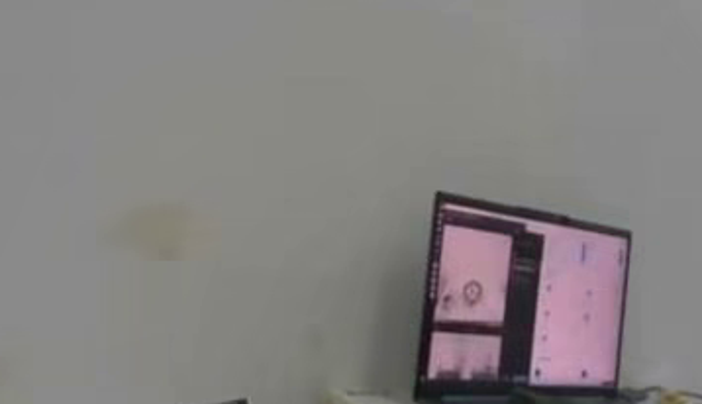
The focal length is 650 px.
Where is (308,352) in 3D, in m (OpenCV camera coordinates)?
(-0.053, 0.189, 0.800)

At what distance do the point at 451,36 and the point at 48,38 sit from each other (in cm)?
49.8

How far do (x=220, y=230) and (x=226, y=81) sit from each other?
172mm

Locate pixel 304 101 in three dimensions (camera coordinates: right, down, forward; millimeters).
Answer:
(-56, -121, 803)

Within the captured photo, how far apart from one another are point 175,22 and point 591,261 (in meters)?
0.635

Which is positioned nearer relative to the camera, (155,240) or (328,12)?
(155,240)

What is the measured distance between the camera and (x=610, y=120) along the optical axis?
100.8 cm

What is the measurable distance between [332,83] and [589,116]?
42.1 centimetres

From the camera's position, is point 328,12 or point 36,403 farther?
point 328,12

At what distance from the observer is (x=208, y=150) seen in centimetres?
75.3

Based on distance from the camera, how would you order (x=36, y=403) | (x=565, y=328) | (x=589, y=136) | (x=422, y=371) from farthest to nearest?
1. (x=589, y=136)
2. (x=565, y=328)
3. (x=422, y=371)
4. (x=36, y=403)

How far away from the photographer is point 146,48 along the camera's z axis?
725 mm

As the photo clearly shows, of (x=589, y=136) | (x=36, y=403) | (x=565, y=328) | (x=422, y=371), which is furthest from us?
(x=589, y=136)

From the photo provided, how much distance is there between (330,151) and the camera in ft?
2.678

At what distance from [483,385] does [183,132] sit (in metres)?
0.477

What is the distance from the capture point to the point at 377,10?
0.845m

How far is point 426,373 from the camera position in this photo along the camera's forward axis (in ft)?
2.498

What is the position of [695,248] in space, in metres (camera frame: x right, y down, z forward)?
(0.582, 0.079, 1.083)

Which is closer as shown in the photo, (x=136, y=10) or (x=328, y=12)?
(x=136, y=10)

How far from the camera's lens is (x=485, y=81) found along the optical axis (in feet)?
2.995

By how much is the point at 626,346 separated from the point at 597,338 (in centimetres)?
16.0

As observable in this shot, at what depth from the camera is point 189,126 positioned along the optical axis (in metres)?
0.743

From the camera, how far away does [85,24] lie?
699 mm
